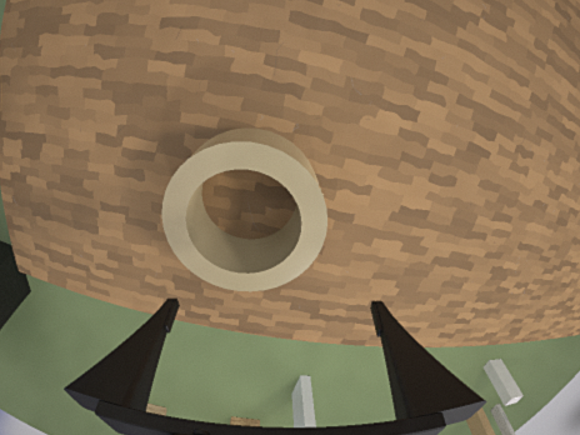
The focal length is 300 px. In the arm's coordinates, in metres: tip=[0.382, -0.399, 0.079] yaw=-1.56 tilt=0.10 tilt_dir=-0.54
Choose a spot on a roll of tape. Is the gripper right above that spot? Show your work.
Roll of tape: at (231, 251)
Where the gripper would land: (274, 199)
Error right in the image ≈ -0.034 m
Error up in the image ≈ -0.033 m
Image right, in the arm's axes = (cos(yaw), sin(yaw)) = (cos(-1.56), sin(-1.56)) = (0.011, -1.000)
Image up, in the arm's axes = (-sin(yaw), cos(yaw)) = (1.000, 0.011)
Move = error right × image right + error up × image up = -0.034 × (0.011, -1.000) + (-0.033) × (1.000, 0.011) = (-0.033, 0.034) m
New position = tip + move = (0.382, -0.399) + (-0.033, 0.034) = (0.349, -0.365) m
Length of the move = √((-0.033)² + 0.034²) = 0.047 m
Lined up (within 0.02 m)? 0.047 ≥ 0.02, so no
